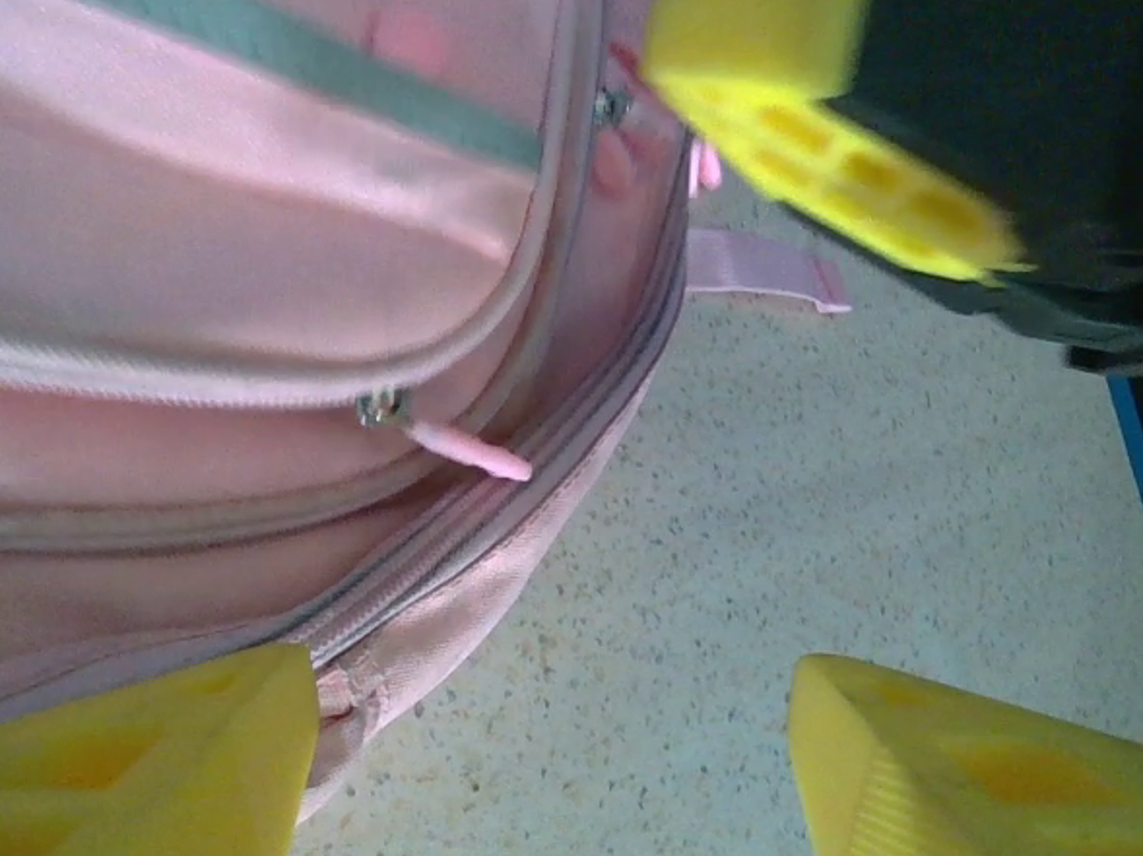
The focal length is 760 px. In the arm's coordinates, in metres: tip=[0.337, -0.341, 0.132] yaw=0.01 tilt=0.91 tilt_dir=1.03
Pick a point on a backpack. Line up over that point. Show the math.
Backpack: pixel (301, 251)
Where the gripper would land: (355, 662)
Offset right in the image ≈ -0.026 m
Offset up in the image ≈ 0.067 m
Image right, in the arm's axes = (cos(yaw), sin(yaw)) = (cos(0.01), sin(0.01)) = (1.000, 0.010)
Image up, in the arm's axes = (-sin(yaw), cos(yaw)) = (-0.010, 1.000)
Move = offset right × image right + offset up × image up = -0.026 × (1.000, 0.010) + 0.067 × (-0.010, 1.000) = (-0.027, 0.067) m
New position = tip + move = (0.337, -0.341) + (-0.027, 0.067) = (0.310, -0.274) m
Length of the move = √((-0.027)² + 0.067²) = 0.072 m
Lined up before moving (within 0.02 m)? 0.072 ≥ 0.02, so no
